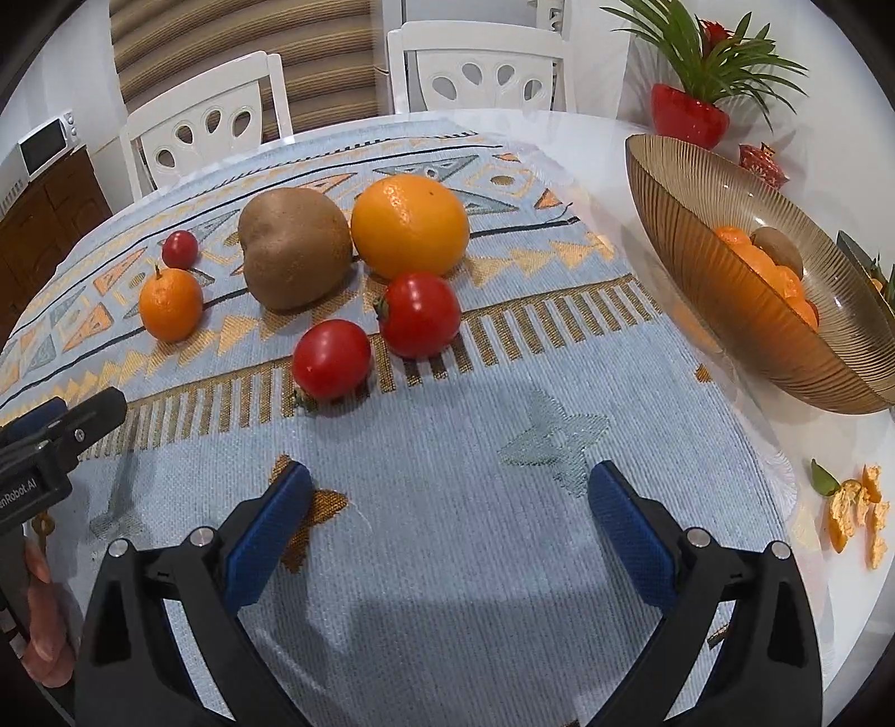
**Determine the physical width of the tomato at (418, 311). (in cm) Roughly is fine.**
3 cm

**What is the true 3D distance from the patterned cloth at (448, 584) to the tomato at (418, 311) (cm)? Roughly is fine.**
9 cm

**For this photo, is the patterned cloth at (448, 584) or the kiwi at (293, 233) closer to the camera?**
The patterned cloth

